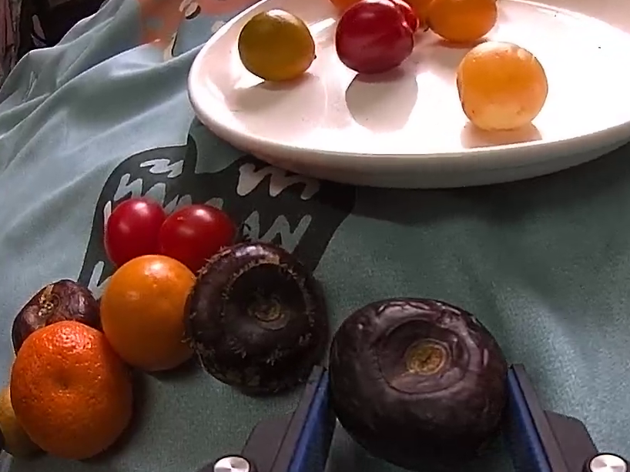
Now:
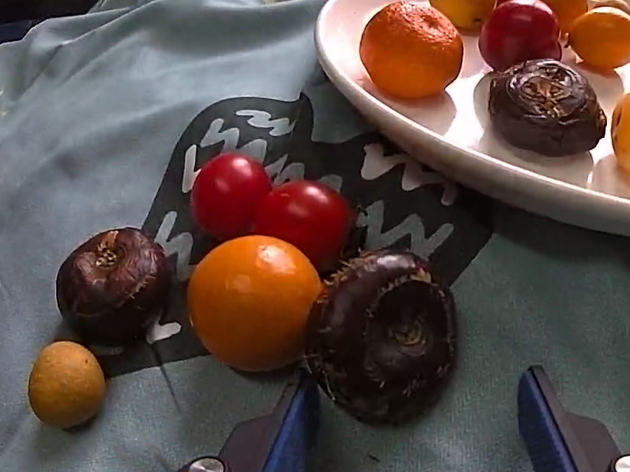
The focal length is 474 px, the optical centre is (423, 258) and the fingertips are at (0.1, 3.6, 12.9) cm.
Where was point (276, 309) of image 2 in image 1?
[163, 311]
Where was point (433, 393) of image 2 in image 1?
[304, 362]
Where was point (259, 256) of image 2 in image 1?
[146, 271]
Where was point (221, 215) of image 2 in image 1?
[127, 250]
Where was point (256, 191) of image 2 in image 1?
[154, 225]
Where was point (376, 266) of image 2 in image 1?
[230, 257]
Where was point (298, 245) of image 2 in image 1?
[180, 257]
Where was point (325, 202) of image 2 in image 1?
[208, 220]
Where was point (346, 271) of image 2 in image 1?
[207, 266]
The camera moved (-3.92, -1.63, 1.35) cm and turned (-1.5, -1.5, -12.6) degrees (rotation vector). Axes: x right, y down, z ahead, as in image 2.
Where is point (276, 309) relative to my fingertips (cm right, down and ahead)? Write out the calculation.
Match in image 1: (163, 311)
Lens distortion: too large to triangulate
Estimated depth: about 11.3 cm
Right of the camera = (x - centre x) * depth / focal length = (276 - 423) * 11.3 / 474 = -3.5 cm
Down from the camera = (y - centre y) * depth / focal length = (309 - 258) * 11.3 / 474 = 1.2 cm
From the fingertips = (right, down, depth) - fingertips = (-3.5, 1.2, 11.3) - (0.1, 3.6, 12.9) = (-3.6, -2.4, -1.6) cm
Is that point where the fingertips would close? no
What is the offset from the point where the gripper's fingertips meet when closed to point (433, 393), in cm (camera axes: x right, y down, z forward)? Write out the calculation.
Match in image 1: (304, 362)
Lens distortion: small
With the camera's turn undone = (304, 362) rotated by (1.5, 1.5, 12.6) degrees = (299, 322)
Disparity in x = 299 - 433 = -134 px
Pixels from centre = 299 - 423 = -124 px
Depth = (focal length * move right - pixels from centre * move ahead) / disparity = (474 * (-3.92) - (-124) * 1.35) / (-134) = (-1858.08 - (-167.4)) / (-134) = -1690.68 / (-134) = 12.6 cm
Right of the camera = (x - centre x) * depth / focal length = (433 - 423) * 12.6 / 474 = 0.3 cm
Down from the camera = (y - centre y) * depth / focal length = (393 - 258) * 12.6 / 474 = 3.6 cm
From the fingertips = (right, down, depth) - fingertips = (0.3, 3.6, 12.6) - (0.1, 3.6, 12.9) = (0.2, 0.0, -0.3) cm
Is that point where the fingertips would close? yes
